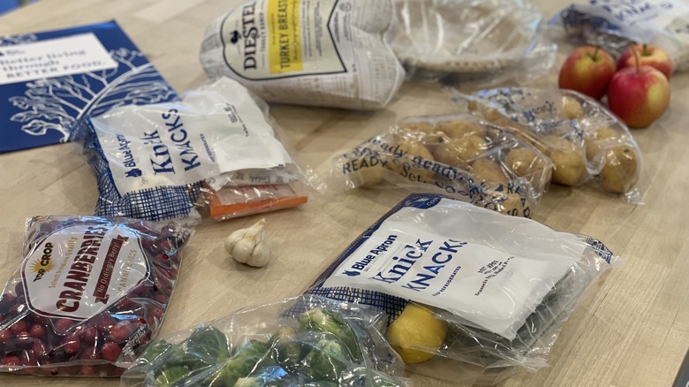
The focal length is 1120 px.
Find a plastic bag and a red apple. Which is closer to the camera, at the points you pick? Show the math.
Plastic bag: at (466, 286), depth: about 106.7 cm
Red apple: at (639, 95), depth: about 144.4 cm
Depths: 106.7 < 144.4
Closer to the camera: plastic bag
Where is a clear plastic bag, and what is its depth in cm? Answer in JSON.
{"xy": [192, 157], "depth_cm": 128.0}
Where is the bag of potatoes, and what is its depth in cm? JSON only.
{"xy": [450, 163], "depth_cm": 130.4}
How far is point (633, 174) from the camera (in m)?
1.327
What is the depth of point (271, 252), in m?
1.218
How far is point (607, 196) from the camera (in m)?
1.334
